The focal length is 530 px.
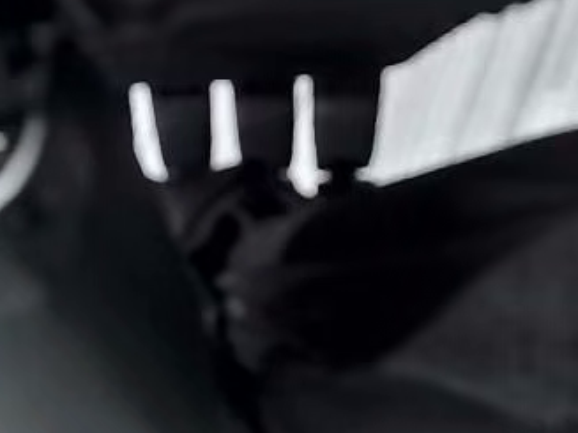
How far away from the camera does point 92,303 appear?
0.199ft

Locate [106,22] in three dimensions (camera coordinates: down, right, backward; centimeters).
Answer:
(-2.2, -2.0, -5.8)

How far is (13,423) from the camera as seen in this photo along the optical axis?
0.214 ft

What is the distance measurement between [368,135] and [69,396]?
0.09m

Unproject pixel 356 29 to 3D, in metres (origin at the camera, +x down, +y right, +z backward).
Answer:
(-0.025, 0.009, -0.069)

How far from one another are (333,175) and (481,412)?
2.37 inches

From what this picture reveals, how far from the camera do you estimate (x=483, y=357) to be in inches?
3.29

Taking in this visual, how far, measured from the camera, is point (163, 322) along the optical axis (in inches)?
2.74

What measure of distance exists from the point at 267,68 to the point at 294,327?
0.154 feet

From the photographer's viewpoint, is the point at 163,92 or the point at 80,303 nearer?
the point at 80,303

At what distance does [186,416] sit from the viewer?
0.07m

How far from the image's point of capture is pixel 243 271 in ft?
0.31

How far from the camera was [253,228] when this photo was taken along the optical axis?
10.5 cm

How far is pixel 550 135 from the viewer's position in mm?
90

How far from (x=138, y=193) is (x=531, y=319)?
0.198 ft

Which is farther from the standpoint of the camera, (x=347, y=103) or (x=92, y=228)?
(x=347, y=103)

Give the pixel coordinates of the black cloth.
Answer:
(471, 290)
